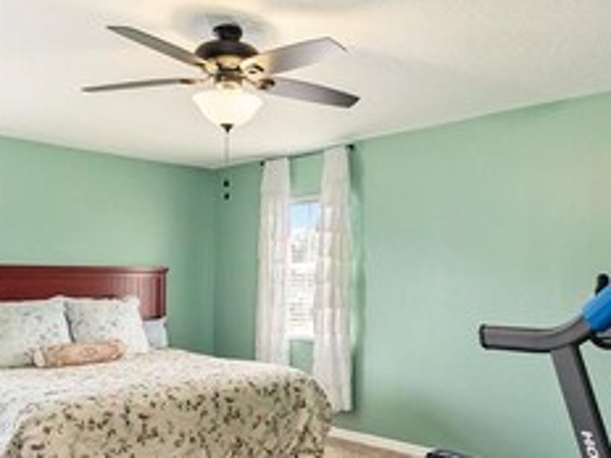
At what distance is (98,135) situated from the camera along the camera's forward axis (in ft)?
15.9

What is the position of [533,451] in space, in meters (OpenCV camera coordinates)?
(1.42, 1.40, 3.63)

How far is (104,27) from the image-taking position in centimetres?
286

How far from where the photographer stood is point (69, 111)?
4.23 m

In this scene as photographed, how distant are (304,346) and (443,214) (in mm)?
1700

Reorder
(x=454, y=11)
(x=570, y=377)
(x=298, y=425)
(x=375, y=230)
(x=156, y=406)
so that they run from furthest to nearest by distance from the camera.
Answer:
(x=375, y=230) > (x=298, y=425) > (x=156, y=406) > (x=454, y=11) > (x=570, y=377)

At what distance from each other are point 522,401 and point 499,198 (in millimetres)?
1304

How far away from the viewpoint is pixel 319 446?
3.95 m

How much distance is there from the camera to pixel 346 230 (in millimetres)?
4814

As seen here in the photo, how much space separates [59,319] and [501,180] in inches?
126

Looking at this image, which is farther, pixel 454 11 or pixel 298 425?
pixel 298 425

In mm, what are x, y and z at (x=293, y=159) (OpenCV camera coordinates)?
(-76, -544, 5415)

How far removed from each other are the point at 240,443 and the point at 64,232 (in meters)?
2.53

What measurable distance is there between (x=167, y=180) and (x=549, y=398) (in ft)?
12.5

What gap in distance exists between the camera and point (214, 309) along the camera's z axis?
6055 mm

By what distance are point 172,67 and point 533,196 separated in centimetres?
224

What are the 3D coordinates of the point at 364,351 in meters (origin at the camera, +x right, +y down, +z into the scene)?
(0.47, 0.98, 4.70)

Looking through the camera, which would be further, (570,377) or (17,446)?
(17,446)

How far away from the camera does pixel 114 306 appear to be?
15.8ft

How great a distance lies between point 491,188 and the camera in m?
4.05

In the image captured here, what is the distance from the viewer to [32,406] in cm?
294

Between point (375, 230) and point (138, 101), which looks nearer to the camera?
point (138, 101)

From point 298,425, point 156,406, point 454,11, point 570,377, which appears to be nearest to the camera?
point 570,377
